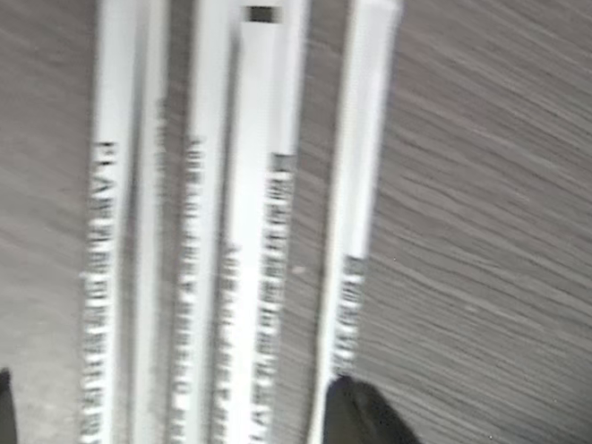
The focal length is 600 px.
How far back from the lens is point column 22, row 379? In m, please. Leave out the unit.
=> 0.177
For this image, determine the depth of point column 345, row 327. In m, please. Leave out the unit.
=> 0.213
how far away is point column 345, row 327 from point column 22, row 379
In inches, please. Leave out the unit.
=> 4.0
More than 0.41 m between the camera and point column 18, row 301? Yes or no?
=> no
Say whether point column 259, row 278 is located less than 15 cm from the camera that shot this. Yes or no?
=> no
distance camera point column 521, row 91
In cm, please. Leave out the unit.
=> 22.4
